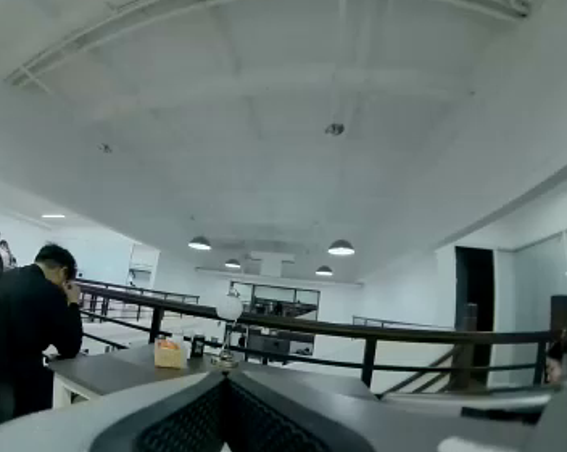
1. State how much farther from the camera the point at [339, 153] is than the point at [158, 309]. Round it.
The point at [339, 153] is 2.5 m farther back.
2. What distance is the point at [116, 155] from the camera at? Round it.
About 3.7 m.
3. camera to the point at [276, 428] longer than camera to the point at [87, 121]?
No
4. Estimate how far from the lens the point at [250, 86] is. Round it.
Roughly 2.9 m.
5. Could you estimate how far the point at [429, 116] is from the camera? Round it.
Somewhere near 3.1 m.
